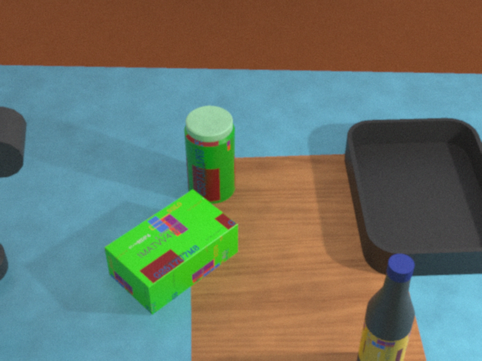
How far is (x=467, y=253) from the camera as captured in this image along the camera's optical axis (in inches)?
45.73

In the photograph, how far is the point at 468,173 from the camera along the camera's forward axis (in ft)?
4.429

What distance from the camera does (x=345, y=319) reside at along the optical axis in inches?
44.81

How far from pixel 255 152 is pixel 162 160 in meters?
0.166

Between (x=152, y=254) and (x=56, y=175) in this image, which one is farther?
(x=56, y=175)

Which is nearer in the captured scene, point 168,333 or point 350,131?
point 168,333

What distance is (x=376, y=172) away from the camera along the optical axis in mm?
1351

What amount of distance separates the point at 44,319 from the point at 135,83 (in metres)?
0.562

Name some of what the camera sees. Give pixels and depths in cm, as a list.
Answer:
- box [172, 250]: 114.4 cm
- bottle [389, 314]: 95.1 cm

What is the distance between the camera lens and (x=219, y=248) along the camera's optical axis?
3.874 ft

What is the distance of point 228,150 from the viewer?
1.228 metres

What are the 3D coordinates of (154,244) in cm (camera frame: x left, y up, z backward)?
(12.7, -9.4, -115.3)

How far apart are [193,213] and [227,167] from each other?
101mm

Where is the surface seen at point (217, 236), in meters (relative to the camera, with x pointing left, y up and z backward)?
(0.035, -0.083, -1.164)

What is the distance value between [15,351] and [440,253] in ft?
2.064

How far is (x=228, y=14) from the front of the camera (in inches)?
121.19

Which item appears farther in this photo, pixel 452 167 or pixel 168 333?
pixel 452 167

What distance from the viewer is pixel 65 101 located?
1.494 m
